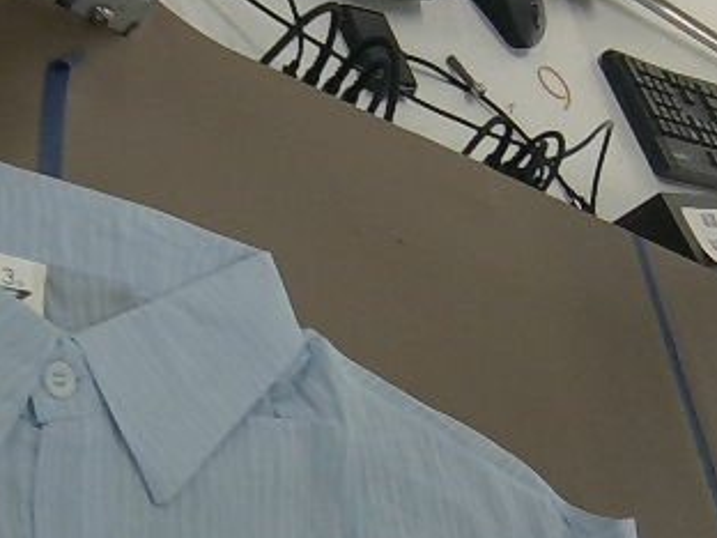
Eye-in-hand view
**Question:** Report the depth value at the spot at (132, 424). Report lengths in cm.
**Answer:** 34.6 cm

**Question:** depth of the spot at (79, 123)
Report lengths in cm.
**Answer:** 40.6 cm

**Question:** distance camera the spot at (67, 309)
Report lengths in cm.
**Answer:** 35.6 cm

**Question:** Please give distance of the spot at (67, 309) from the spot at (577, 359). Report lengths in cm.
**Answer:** 30.2 cm

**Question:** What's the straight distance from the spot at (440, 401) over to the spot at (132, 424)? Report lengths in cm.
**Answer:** 16.8 cm

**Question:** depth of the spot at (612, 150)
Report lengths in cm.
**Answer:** 100.3 cm

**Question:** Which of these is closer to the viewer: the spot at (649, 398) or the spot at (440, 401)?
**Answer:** The spot at (440, 401)

